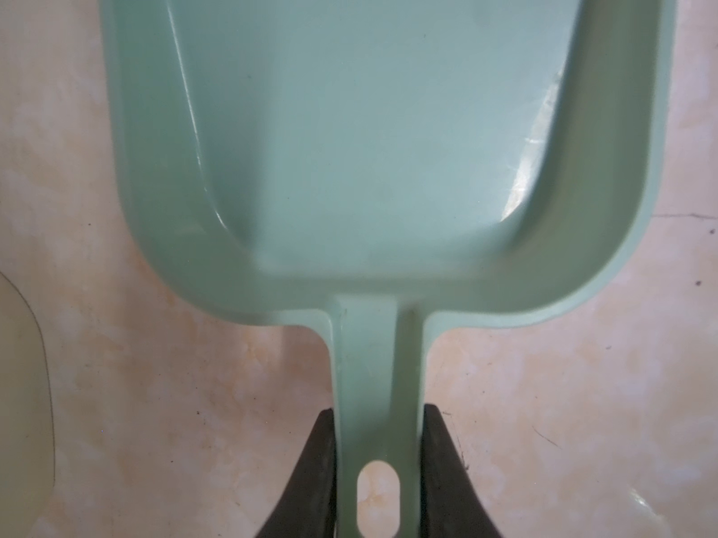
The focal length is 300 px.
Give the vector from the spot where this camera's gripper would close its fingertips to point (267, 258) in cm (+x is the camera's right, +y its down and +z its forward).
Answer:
(-3.7, -5.1, 1.5)

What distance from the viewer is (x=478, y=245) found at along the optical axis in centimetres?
10.2

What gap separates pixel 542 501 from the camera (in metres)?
0.144

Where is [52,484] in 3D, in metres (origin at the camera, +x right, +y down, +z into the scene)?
(-0.182, 0.120, 0.193)

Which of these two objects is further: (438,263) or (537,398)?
(537,398)

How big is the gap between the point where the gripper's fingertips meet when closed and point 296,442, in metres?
0.076

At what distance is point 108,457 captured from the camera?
17.9cm

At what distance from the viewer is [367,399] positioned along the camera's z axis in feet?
0.263

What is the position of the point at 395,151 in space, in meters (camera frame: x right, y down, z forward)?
(0.012, -0.037, 0.099)

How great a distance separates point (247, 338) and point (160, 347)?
0.147ft

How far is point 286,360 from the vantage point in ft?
0.459

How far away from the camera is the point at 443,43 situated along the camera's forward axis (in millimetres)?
90

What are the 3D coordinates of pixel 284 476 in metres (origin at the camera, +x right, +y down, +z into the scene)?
(-0.039, 0.102, 0.164)

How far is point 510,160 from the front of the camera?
9.6 centimetres

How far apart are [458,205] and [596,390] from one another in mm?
96

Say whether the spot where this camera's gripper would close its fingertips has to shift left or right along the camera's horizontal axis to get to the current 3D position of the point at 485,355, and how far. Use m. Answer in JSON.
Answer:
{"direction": "right", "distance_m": 0.049}

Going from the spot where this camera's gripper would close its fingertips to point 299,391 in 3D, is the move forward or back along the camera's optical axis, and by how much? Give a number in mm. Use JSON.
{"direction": "forward", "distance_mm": 48}

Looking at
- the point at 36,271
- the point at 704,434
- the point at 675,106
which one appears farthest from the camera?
the point at 36,271

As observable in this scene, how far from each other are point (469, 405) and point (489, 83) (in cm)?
11.9

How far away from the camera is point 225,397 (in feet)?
0.501

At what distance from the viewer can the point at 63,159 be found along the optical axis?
12.5cm

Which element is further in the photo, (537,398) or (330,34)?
(537,398)

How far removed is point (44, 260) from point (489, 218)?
0.192m

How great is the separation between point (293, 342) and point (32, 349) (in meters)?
0.129

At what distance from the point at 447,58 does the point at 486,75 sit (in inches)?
0.53

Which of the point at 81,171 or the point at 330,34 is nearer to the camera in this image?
the point at 330,34

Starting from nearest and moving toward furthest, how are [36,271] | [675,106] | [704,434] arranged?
[675,106]
[704,434]
[36,271]
